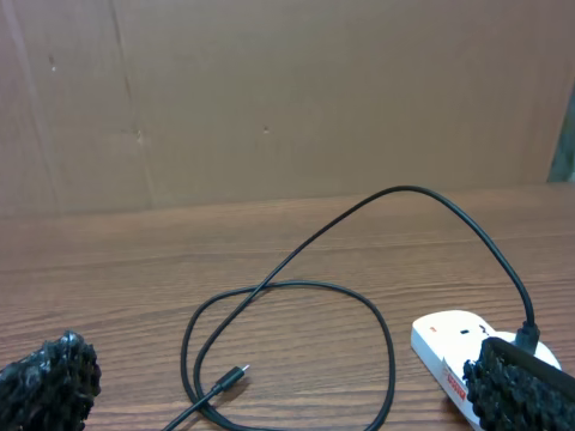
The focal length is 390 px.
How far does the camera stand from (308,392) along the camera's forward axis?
30.5cm

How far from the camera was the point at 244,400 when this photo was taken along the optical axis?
300 millimetres

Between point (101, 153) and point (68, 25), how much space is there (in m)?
0.18

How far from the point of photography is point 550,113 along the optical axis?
61.0cm

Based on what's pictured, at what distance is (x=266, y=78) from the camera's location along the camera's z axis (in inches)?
22.27

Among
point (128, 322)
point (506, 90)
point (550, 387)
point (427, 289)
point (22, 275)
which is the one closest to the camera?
point (550, 387)

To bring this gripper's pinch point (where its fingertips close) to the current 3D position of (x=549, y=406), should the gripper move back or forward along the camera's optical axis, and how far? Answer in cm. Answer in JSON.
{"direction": "back", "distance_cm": 2.5}

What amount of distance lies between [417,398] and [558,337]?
0.509 ft

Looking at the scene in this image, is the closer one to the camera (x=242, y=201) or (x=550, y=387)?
(x=550, y=387)

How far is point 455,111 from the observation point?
60.0cm

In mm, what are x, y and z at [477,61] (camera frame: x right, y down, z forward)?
(283, -229, 571)

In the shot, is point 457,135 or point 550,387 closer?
point 550,387

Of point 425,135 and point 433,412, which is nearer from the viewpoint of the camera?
point 433,412

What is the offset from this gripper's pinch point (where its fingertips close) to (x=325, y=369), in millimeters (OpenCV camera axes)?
(31, 94, 229)

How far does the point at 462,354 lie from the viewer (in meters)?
0.29

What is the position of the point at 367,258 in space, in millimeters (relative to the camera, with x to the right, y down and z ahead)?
(98, 52, 475)

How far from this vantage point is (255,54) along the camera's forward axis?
0.55 metres

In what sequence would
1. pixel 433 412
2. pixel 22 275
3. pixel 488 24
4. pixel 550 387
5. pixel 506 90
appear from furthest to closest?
pixel 506 90 > pixel 488 24 > pixel 22 275 > pixel 433 412 > pixel 550 387

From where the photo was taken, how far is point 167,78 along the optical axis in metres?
0.56

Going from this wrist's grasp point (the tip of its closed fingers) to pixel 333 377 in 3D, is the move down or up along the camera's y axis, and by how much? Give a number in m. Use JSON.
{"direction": "down", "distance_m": 0.098}

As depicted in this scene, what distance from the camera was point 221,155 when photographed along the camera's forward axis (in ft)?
2.00

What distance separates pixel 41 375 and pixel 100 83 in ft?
1.89

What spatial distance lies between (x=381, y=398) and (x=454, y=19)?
1.688 ft

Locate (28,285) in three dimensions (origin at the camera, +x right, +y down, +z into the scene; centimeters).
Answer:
(-30.2, 8.2, 45.1)

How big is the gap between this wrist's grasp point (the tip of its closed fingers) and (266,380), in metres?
0.24

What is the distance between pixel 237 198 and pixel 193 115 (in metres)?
0.15

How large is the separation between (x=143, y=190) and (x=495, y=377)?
0.61 m
